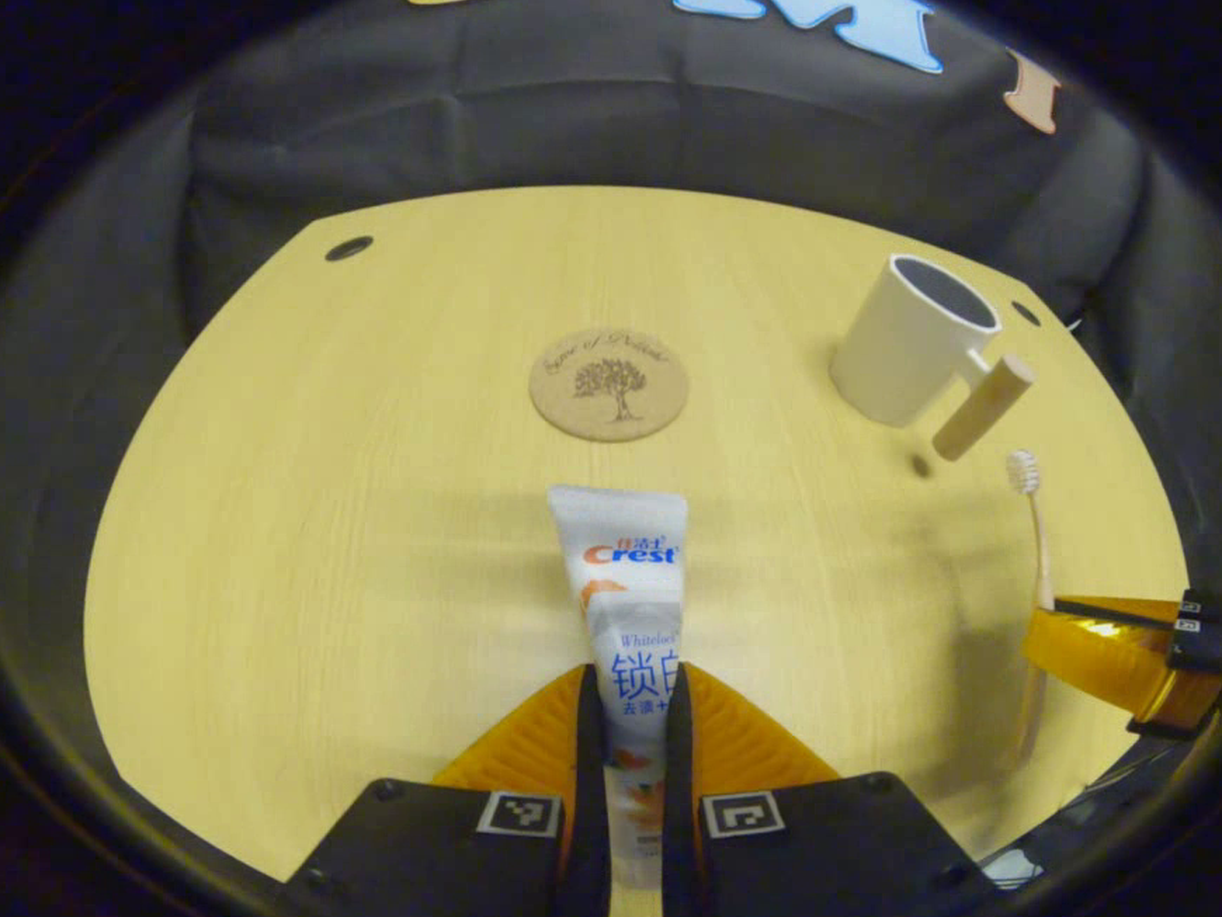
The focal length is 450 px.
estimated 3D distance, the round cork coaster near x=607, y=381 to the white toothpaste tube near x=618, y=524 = 152mm.
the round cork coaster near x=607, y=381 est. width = 93mm.
